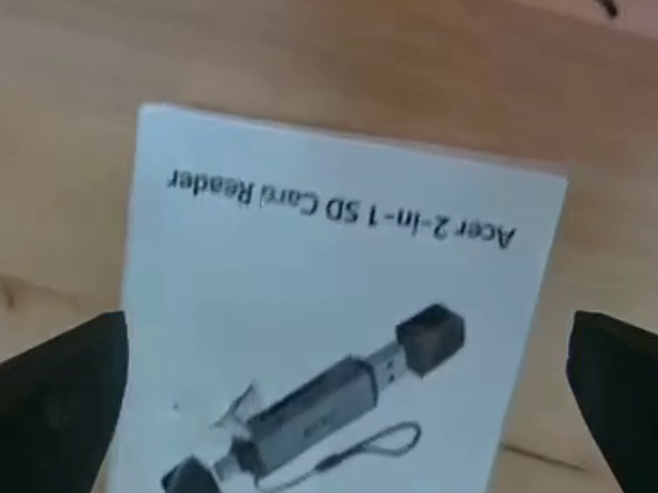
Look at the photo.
<question>The spot at pixel <255, 389>: more than 10 cm from the lens or not?</question>
<answer>yep</answer>
<question>From this vantage point, how far off is the flat white packet seen at <336, 345>?</question>
<answer>Roughly 13.5 cm from the viewpoint.</answer>
<question>does the camera sit more than 8.9 cm from the spot at pixel <440, 371></question>
<answer>yep</answer>
<question>how far away is the spot at pixel <56, 47> from the flat white packet seen at <336, 345></question>
<answer>Best guess: 9.3 cm.</answer>
